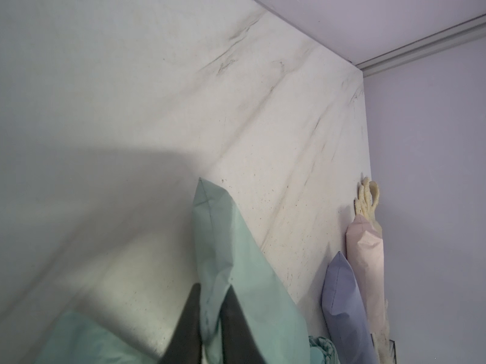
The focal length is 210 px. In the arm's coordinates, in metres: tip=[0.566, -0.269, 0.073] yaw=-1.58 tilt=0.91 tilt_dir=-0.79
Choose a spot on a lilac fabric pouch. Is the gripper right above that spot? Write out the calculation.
Lilac fabric pouch: pixel (342, 303)
Where the gripper would land: (167, 272)
Gap right in the picture ≈ 0.230 m
Gap up in the picture ≈ -0.074 m
Picture right, in the arm's axes = (cos(yaw), sin(yaw)) = (cos(-1.58), sin(-1.58)) = (-0.009, -1.000)
Picture up, in the arm's axes = (-sin(yaw), cos(yaw)) = (1.000, -0.009)
Move = gap right × picture right + gap up × picture up = 0.230 × (-0.009, -1.000) + (-0.074) × (1.000, -0.009) = (-0.076, -0.229) m
New position = tip + move = (0.566, -0.269) + (-0.076, -0.229) = (0.490, -0.498) m
Length of the move = √((-0.076)² + (-0.229)²) = 0.241 m
Lined up (within 0.02 m)? 0.241 ≥ 0.02, so no
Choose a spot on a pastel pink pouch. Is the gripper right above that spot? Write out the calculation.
Pastel pink pouch: pixel (366, 261)
Where the gripper would land: (167, 272)
Gap right in the picture ≈ 0.337 m
Gap up in the picture ≈ -0.045 m (measured parallel to the ground, though from here the point appears above the landing spot)
Picture right, in the arm's axes = (cos(yaw), sin(yaw)) = (cos(-1.58), sin(-1.58)) = (-0.009, -1.000)
Picture up, in the arm's axes = (-sin(yaw), cos(yaw)) = (1.000, -0.009)
Move = gap right × picture right + gap up × picture up = 0.337 × (-0.009, -1.000) + (-0.045) × (1.000, -0.009) = (-0.048, -0.337) m
New position = tip + move = (0.566, -0.269) + (-0.048, -0.337) = (0.518, -0.606) m
Length of the move = √((-0.048)² + (-0.337)²) = 0.340 m
Lined up (within 0.02 m)? 0.340 ≥ 0.02, so no
